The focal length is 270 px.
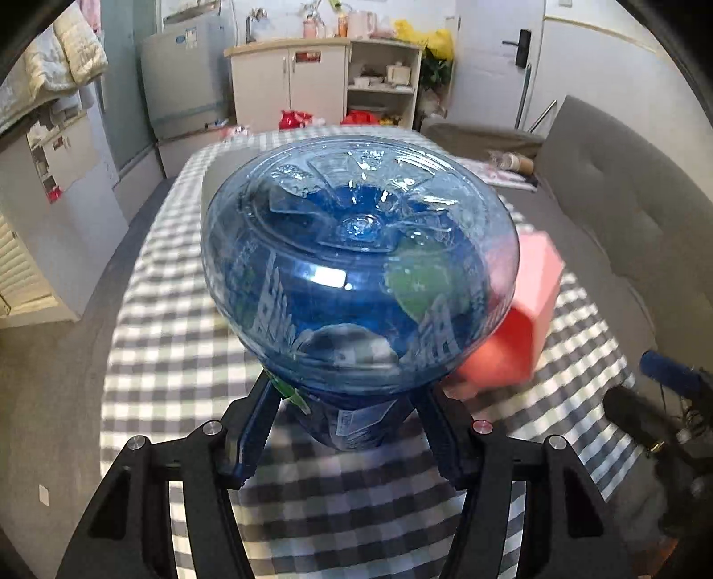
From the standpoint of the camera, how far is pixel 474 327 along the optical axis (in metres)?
0.05

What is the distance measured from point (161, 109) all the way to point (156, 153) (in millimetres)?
322

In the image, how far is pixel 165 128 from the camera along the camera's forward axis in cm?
118.8

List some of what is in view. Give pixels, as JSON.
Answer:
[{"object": "blue bottle", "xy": [356, 267]}]

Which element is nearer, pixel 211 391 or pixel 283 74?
pixel 211 391

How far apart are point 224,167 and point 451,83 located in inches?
85.04

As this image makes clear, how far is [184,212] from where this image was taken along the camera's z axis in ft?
0.77

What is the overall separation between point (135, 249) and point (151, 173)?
70.9cm

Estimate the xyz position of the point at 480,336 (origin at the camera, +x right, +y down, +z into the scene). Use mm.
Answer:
(29, 7, 54)

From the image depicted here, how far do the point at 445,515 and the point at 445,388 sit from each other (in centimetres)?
6.9

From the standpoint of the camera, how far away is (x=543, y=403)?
0.13m

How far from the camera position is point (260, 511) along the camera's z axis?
94mm

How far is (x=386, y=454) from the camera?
0.12 meters

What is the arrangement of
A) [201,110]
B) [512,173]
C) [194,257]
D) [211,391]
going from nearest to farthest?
[211,391], [194,257], [512,173], [201,110]

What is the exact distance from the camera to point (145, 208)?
1211 mm

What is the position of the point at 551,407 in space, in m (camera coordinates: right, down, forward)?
(0.125, 0.063, 0.124)

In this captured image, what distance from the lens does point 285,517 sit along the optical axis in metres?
0.09

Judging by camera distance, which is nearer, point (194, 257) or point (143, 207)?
point (194, 257)
